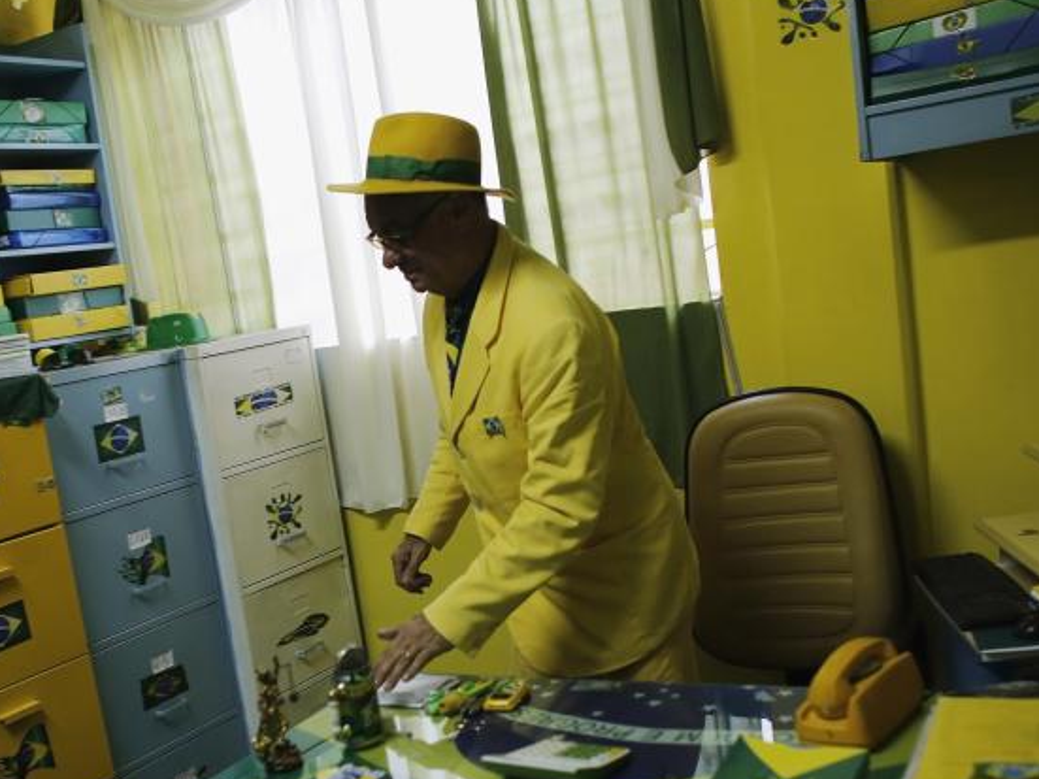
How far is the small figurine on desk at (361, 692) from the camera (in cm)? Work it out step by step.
Opposite edges: (343, 650), (367, 748)
Physical size parallel to the image plane ≈ 15.8 cm
Apparent size = sqrt((367 - 343)^2 + (748 - 650)^2) = 101 px
Focal length ≈ 1220 px
Distance from the camera = focal length * physical size / apparent size = 1220 * 15.8 / 101 = 190.9 cm
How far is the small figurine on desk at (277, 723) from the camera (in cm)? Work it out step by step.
Opposite edges: (257, 670), (286, 774)
Physical size parallel to the image plane ≈ 16.8 cm
Apparent size = sqrt((286 - 257)^2 + (774 - 670)^2) = 108 px
Distance from the camera = focal length * physical size / apparent size = 1220 * 16.8 / 108 = 189.8 cm
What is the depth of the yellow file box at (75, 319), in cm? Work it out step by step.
Opposite edges: (22, 331), (131, 315)
Physical size parallel to the image plane ≈ 33.4 cm
Apparent size = sqrt((131 - 22)^2 + (331 - 315)^2) = 110 px
Distance from the camera = focal length * physical size / apparent size = 1220 * 33.4 / 110 = 370.4 cm
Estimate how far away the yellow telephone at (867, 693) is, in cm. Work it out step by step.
Opposite edges: (805, 695), (925, 695)
Physical size parallel to the image plane ≈ 15.9 cm
Apparent size = 925 - 805 = 120 px
Distance from the camera = focal length * physical size / apparent size = 1220 * 15.9 / 120 = 161.7 cm
